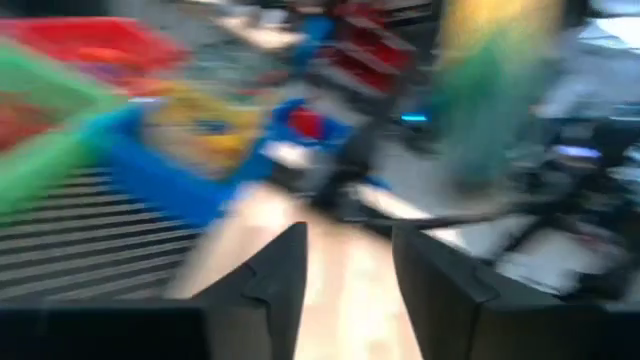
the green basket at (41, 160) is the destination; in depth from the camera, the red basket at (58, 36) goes closer
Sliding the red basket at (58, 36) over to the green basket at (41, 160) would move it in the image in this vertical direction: down.
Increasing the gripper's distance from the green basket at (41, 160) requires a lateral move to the right.
